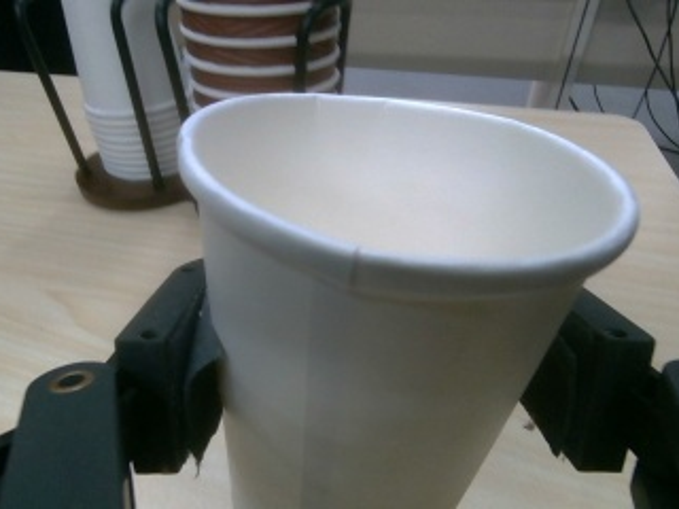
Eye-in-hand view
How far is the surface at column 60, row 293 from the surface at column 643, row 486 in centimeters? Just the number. 26.7
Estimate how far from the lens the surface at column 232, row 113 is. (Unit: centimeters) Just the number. 7.9
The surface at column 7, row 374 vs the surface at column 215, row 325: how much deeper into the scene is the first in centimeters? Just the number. 13.3
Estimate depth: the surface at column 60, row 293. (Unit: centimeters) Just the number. 24.7
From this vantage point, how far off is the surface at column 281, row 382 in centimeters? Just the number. 6.1
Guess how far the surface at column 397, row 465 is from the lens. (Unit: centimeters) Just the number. 6.7
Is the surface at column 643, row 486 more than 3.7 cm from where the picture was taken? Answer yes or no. yes
